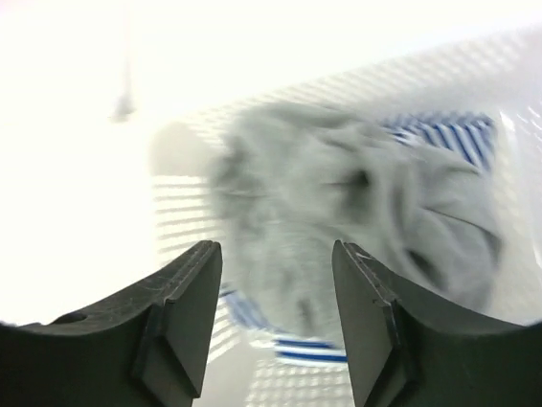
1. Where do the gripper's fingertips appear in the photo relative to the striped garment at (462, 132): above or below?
Below.
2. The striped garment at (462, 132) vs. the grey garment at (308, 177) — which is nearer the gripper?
The grey garment.
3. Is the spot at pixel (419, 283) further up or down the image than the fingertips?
Down.
